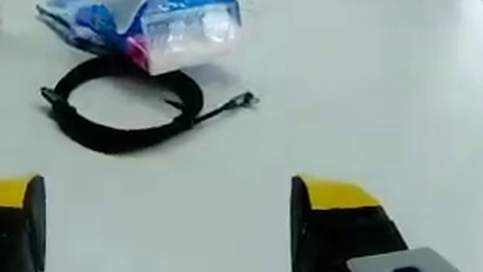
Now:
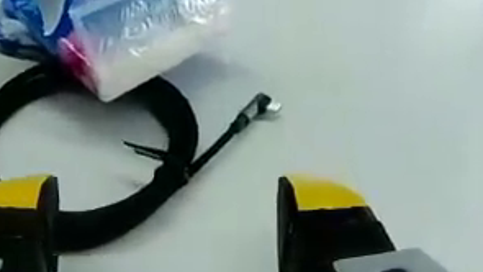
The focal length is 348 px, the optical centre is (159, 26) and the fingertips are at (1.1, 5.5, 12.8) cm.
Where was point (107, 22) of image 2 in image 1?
[160, 29]
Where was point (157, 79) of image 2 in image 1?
[179, 71]
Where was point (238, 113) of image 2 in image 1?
[230, 99]
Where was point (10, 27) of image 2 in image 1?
[82, 31]
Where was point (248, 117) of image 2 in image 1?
[236, 103]
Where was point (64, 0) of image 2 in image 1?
[136, 14]
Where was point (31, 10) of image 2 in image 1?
[107, 18]
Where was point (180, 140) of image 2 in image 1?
[191, 103]
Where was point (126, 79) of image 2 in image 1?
[165, 63]
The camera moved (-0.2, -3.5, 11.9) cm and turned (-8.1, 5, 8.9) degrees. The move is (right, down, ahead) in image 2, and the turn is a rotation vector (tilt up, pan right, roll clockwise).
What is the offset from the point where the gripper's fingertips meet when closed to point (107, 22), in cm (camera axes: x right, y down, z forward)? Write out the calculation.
Match in image 1: (160, 29)
Lens distortion: small
With the camera's turn undone = (160, 29) rotated by (8.1, -5, -8.9) degrees = (126, -18)
Disparity in y = -18 − 22 = -40 px
Pixels from centre = -18 − 26 = -44 px
Depth = (focal length × move down − pixels from centre × move ahead) / disparity = (348 × (-3.5) − (-44) × 11.9) / (-40) = (-1218 − (-523.6)) / (-40) = -694.4 / (-40) = 17.4 cm
Right of the camera = (x − centre x) × depth / focal length = (107 − 159) × 17.4 / 348 = -2.6 cm
Down from the camera = (y − centre y) × depth / focal length = (22 − 26) × 17.4 / 348 = -0.2 cm
Offset = (right, down, depth) − fingertips = (-2.6, -0.2, 17.4) − (1.1, 5.5, 12.8) = (-3.7, -5.7, 4.6) cm
Between the fingers? no
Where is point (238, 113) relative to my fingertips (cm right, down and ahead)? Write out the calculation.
Match in image 1: (230, 99)
Lens distortion: small
With the camera's turn undone = (230, 99) rotated by (8.1, -5, -8.9) degrees = (204, 39)
Disparity in y = 39 − 113 = -74 px
Pixels from centre = 39 − 26 = 13 px
Depth = (focal length × move down − pixels from centre × move ahead) / disparity = (348 × (-3.5) − 13 × 11.9) / (-74) = (-1218 − 154.7) / (-74) = -1372.7 / (-74) = 18.6 cm
Right of the camera ≈ 4.4 cm
Down from the camera ≈ 4.9 cm
Offset = (right, down, depth) − fingertips = (4.4, 4.9, 18.6) − (1.1, 5.5, 12.8) = (3.3, -0.6, 5.8) cm
Between the fingers? no
